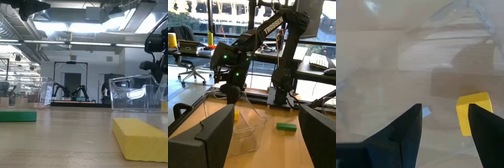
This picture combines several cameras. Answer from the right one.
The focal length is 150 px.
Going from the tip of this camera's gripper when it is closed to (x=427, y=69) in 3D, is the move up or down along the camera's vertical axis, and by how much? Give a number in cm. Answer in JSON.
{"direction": "up", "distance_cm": 3.4}

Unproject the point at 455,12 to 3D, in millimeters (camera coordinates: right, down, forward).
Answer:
(35, -70, 144)

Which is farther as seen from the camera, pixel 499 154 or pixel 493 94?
pixel 493 94

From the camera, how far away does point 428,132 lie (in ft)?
0.58

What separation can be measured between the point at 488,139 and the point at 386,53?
145 mm

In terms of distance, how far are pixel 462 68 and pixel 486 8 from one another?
60 millimetres

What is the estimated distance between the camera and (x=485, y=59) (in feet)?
0.46

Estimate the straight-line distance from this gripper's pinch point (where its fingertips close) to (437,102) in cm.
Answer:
5.9

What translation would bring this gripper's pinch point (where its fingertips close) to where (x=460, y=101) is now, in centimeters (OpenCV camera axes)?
(1.8, -0.1, 2.9)

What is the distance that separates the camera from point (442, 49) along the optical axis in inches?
6.10

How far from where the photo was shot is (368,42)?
0.19 metres

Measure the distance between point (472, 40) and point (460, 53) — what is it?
0.054 feet

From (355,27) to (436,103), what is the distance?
0.14 metres

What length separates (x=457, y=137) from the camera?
16.5 centimetres

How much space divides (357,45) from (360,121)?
0.329 ft

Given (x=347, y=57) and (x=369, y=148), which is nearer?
(x=369, y=148)

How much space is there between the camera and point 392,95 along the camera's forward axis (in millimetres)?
187

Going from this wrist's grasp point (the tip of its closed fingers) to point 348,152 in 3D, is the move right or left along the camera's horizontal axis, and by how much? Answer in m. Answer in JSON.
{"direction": "left", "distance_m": 0.036}

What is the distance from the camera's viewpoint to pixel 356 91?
20.6cm

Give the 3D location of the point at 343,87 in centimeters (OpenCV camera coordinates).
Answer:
(-10.4, 0.4, 21.3)

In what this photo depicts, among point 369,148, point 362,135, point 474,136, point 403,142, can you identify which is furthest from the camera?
point 362,135

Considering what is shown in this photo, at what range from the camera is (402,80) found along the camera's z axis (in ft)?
0.58

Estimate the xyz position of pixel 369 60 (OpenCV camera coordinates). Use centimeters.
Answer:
(-6.2, -2.9, 19.1)

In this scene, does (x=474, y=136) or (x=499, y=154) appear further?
(x=474, y=136)

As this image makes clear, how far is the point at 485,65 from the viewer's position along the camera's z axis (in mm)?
142

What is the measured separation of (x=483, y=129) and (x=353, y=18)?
19.1cm

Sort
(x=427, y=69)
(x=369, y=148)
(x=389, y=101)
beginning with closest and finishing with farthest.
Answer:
(x=369, y=148) < (x=427, y=69) < (x=389, y=101)
